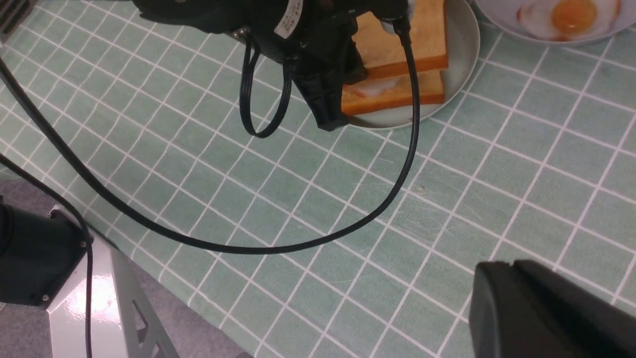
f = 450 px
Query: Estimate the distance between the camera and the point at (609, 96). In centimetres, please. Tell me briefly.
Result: Approximately 41.7 centimeters.
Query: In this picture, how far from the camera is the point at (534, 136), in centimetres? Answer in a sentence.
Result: The point at (534, 136) sits about 42.6 centimeters away.
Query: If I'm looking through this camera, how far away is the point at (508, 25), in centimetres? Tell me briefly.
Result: Around 46.1 centimeters.
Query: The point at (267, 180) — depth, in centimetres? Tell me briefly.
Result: Somewhere near 50.3 centimeters.
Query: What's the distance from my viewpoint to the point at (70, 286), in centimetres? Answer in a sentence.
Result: Its depth is about 53.3 centimeters.
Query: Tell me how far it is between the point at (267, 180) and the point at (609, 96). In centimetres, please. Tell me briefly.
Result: Just about 34.6 centimeters.
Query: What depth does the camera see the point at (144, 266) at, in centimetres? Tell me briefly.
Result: Close to 51.7 centimeters.
